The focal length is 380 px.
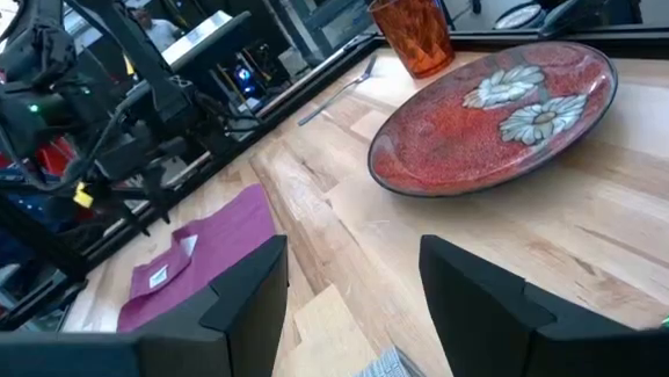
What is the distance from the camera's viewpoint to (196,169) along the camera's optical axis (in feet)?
2.410

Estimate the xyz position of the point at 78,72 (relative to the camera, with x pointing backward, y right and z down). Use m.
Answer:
(-0.442, -0.311, -0.141)

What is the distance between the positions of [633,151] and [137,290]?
22.46 inches

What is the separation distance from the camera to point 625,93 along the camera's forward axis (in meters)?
0.305

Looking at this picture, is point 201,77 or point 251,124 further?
point 201,77

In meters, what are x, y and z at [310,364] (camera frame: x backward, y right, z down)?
(-0.272, -0.018, 0.128)

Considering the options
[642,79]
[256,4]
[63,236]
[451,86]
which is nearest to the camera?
[642,79]

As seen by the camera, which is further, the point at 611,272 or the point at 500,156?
the point at 500,156

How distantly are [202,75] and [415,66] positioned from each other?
2.748 ft

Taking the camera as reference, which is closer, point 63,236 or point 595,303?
point 595,303

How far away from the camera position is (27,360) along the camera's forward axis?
0.033m

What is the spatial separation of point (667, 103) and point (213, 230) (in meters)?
0.502

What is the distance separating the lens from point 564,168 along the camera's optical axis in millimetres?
283

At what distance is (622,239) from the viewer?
222 millimetres

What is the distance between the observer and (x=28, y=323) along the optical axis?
68.4 cm

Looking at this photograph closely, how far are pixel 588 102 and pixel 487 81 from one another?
12.6 centimetres

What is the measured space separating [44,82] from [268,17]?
10.167 feet

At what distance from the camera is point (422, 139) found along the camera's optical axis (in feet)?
1.285

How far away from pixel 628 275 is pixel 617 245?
2.1cm

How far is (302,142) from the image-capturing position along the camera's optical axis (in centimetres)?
60.5

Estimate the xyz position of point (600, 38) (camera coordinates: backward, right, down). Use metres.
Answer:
(-0.352, 0.245, -0.138)

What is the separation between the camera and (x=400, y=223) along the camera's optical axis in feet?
1.097

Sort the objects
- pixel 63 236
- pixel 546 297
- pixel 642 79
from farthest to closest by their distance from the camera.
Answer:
pixel 63 236 > pixel 642 79 > pixel 546 297
